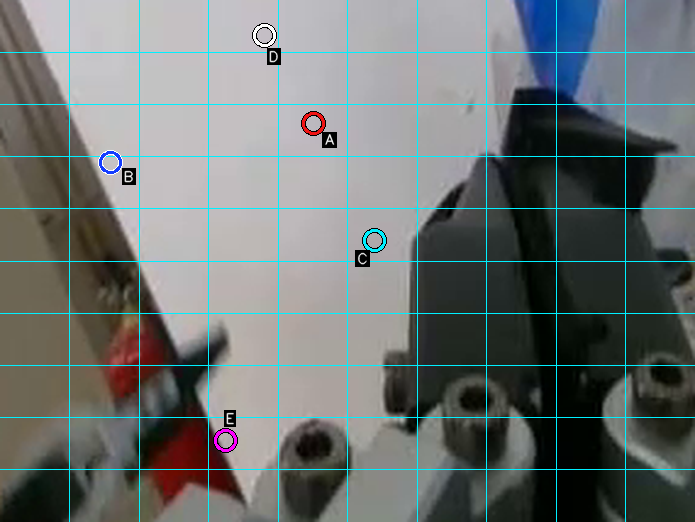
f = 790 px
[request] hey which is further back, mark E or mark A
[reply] Mark E
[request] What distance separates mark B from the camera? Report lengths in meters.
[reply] ~0.937 m
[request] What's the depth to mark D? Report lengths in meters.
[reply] ~0.697 m
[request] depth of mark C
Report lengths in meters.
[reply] ~0.702 m
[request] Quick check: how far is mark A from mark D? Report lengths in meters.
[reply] ~0.072 m
